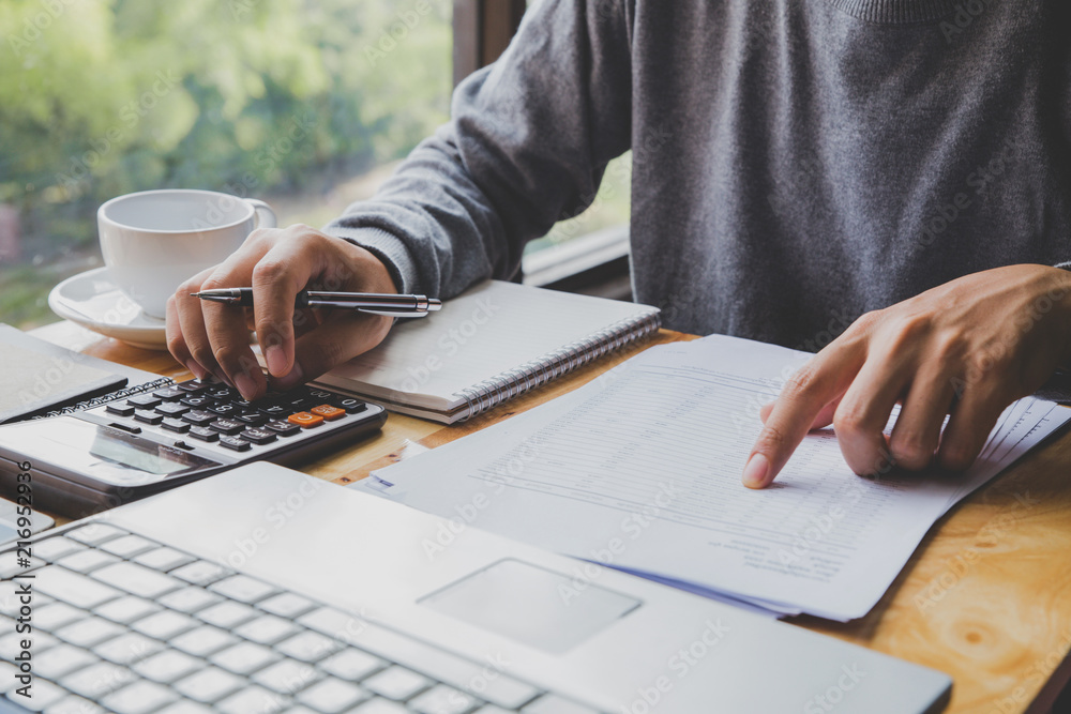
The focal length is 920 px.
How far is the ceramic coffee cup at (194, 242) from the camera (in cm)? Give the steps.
Edges: (97, 223), (276, 223)
Real size ~ 14.8 cm
Size in pixels = 276 - 97 = 179 px
Distance = focal length * real size / size in pixels = 920 * 14.8 / 179 = 76.1 cm
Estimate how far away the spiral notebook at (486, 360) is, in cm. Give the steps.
Edges: (314, 382), (659, 315)
Real size ~ 28.5 cm
Size in pixels = sqrt((659 - 314)**2 + (382 - 315)**2) = 351 px
Distance = focal length * real size / size in pixels = 920 * 28.5 / 351 = 74.7 cm
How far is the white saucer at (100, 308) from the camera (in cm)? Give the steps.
Edges: (48, 295), (166, 345)
Real size ~ 11.1 cm
Size in pixels = sqrt((166 - 48)**2 + (345 - 295)**2) = 128 px
Distance = focal length * real size / size in pixels = 920 * 11.1 / 128 = 79.8 cm
